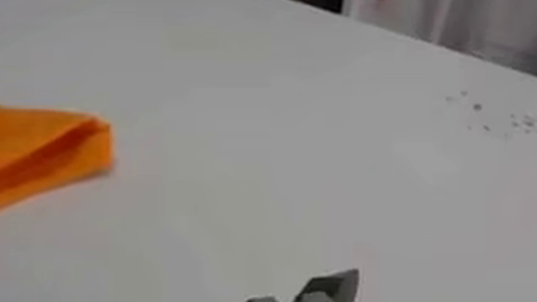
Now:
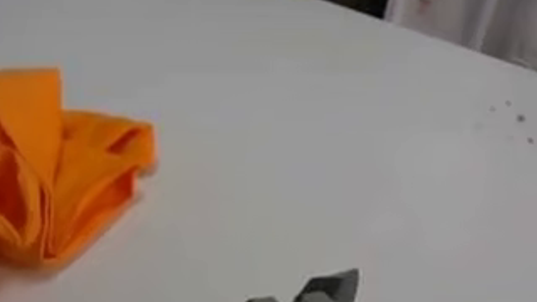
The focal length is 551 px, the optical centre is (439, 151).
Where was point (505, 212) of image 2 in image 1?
[466, 197]
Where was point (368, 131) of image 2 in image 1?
[331, 125]
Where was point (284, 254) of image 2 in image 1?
[256, 244]
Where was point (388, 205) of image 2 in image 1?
[354, 195]
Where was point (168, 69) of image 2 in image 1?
[129, 70]
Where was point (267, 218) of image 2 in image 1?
[237, 211]
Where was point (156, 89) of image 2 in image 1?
[118, 90]
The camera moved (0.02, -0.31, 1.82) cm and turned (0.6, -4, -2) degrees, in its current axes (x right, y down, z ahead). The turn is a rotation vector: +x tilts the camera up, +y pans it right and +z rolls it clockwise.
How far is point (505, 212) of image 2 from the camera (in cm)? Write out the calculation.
In image 1: (466, 197)
Lens distortion: small
Corrected for the turn = (466, 197) rotated by (-0.6, 4, 2) degrees = (503, 205)
Disparity in y = 205 - 212 = -7 px, too small to triangulate
Estimated depth ≈ 38.8 cm
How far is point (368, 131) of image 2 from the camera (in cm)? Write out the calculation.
In image 1: (331, 125)
Lens distortion: small
Corrected for the turn = (331, 125) rotated by (-0.6, 4, 2) degrees = (371, 128)
Disparity in x = 371 - 368 = 3 px, too small to triangulate
Estimated depth ≈ 42.8 cm
